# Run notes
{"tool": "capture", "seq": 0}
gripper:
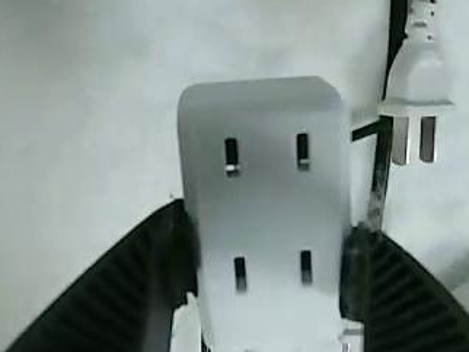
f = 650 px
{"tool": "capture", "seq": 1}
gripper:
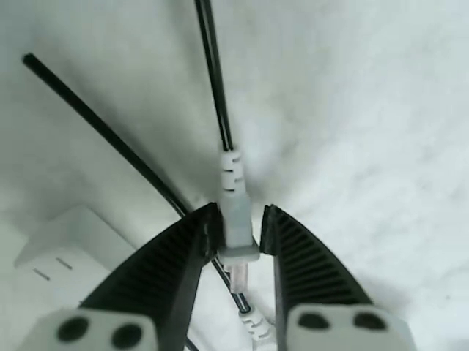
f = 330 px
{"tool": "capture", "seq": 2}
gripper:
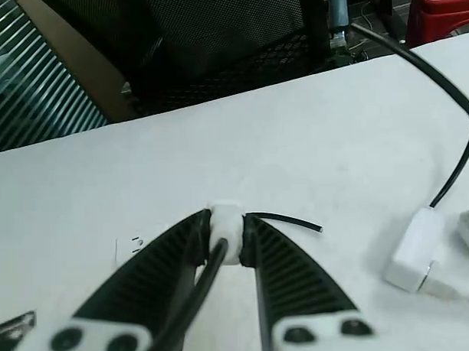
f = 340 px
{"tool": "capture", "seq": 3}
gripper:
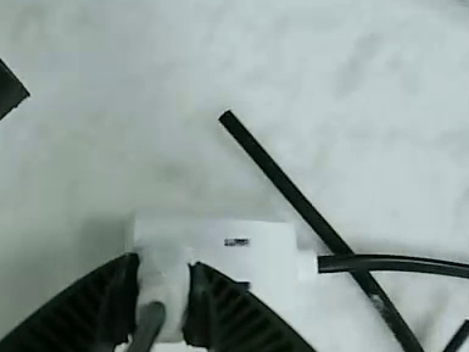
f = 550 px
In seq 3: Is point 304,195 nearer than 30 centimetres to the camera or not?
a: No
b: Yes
b
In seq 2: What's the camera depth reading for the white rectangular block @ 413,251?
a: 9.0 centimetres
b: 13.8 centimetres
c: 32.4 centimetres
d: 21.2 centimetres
d
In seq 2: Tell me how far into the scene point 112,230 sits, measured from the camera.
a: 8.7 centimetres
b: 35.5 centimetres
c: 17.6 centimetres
b
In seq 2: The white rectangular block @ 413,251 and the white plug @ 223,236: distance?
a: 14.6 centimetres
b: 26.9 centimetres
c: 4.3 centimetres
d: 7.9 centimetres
a
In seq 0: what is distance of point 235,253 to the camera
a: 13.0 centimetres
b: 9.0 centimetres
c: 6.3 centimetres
a
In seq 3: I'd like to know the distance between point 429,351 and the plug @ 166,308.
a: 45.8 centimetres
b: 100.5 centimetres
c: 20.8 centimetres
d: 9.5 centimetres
d
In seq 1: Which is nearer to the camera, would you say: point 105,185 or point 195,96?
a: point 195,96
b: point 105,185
a
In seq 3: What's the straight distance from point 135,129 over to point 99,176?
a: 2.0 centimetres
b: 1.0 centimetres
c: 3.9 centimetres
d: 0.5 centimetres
a
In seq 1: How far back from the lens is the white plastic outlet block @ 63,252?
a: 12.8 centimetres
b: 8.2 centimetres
a
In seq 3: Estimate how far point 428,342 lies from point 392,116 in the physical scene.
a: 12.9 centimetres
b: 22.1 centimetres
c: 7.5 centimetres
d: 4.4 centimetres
c
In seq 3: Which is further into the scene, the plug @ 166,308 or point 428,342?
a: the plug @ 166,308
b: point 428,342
b
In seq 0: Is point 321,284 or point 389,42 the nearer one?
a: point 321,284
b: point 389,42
a
